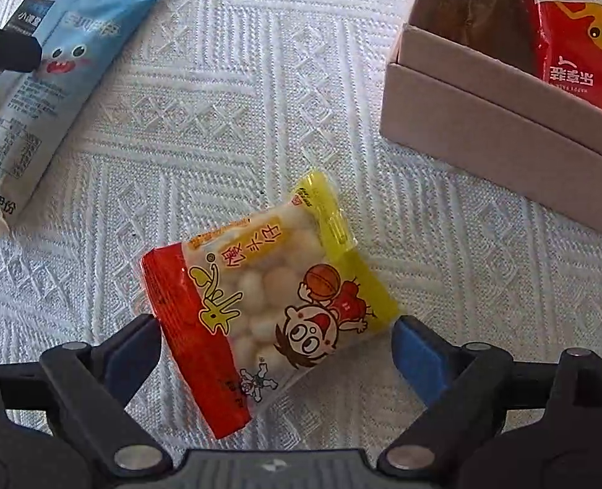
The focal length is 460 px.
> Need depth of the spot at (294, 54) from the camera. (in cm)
Estimated at 19.1 centimetres.
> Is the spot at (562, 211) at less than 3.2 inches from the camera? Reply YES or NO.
NO.
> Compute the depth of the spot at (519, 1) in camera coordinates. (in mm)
About 150 millimetres from the camera.
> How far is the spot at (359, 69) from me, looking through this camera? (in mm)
It's roughly 187 millimetres from the lens.
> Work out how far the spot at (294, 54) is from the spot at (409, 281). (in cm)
Somewhere around 10.9 centimetres.
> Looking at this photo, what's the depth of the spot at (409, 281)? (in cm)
Roughly 16.8 centimetres from the viewpoint.
